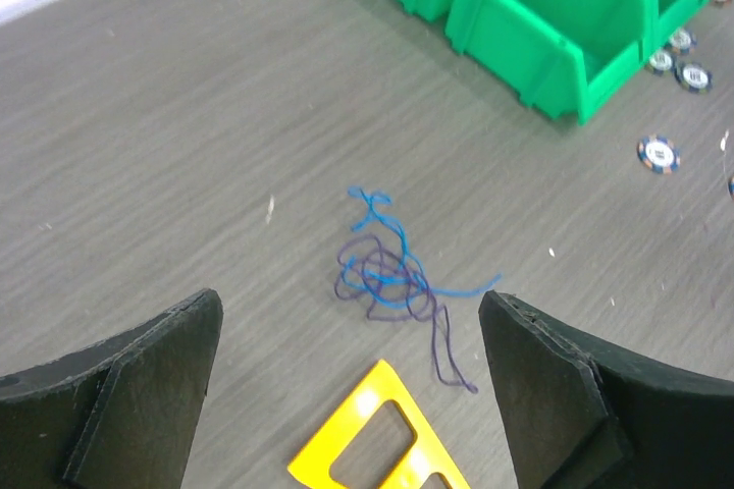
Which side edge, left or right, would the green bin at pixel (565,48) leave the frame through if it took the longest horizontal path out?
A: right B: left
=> B
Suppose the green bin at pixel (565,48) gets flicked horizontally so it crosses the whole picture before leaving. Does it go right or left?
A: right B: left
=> B
